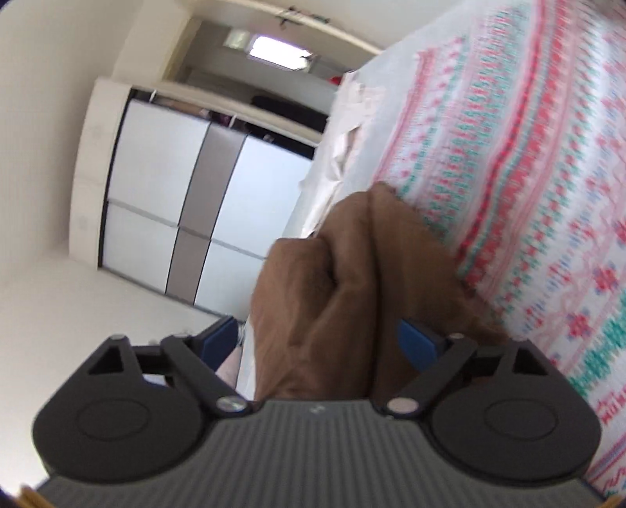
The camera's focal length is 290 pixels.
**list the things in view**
A gripper, a brown cloth, a patterned bedspread, a paneled wardrobe, pale walls and a small bright window-like opening.

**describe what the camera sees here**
A tilted view of a bedroom shows a black and grey gripper facing a bunched brown cloth on a patterned bedspread, with a white and grey paneled wardrobe behind.

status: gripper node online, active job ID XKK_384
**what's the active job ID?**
XKK_384

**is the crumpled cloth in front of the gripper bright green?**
No, the crumpled cloth in front of the gripper is brown.

**If I'm looking through this camera, how far away is the spot at pixel (521, 90)?**
0.18 m

